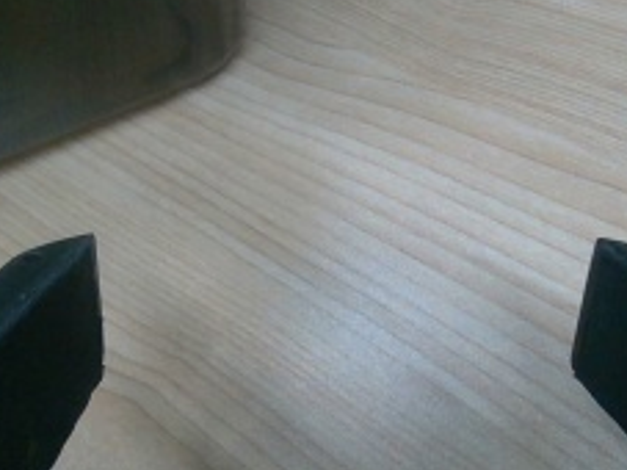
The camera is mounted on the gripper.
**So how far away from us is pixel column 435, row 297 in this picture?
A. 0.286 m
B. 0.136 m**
B

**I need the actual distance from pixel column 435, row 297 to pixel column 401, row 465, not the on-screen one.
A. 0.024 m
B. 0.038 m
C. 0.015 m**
B

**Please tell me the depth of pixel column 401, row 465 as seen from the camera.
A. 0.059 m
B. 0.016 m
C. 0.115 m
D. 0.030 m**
C

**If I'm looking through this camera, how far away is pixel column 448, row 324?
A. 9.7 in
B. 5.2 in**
B

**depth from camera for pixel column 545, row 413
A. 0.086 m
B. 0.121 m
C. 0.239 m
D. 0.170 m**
B

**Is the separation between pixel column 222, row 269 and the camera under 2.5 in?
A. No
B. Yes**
A

